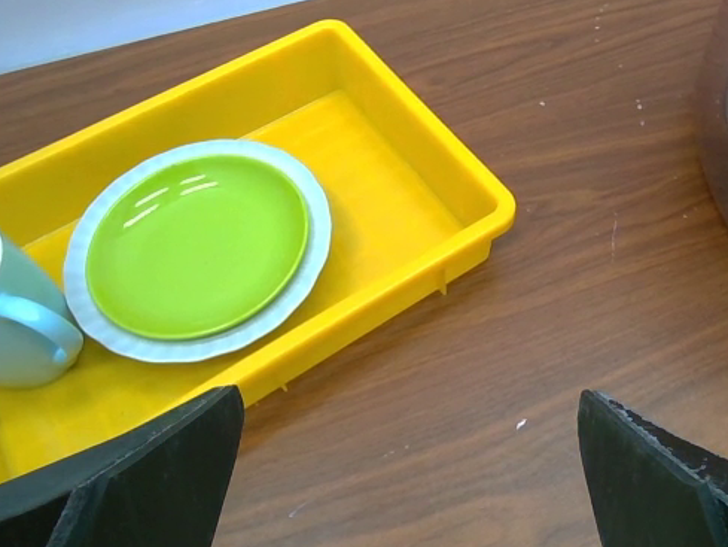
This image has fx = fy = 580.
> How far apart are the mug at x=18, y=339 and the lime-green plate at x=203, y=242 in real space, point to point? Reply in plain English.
Close to 0.123 meters.
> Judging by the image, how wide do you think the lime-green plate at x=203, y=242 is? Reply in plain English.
Roughly 0.147 meters.
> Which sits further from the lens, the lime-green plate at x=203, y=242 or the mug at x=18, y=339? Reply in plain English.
The lime-green plate is more distant.
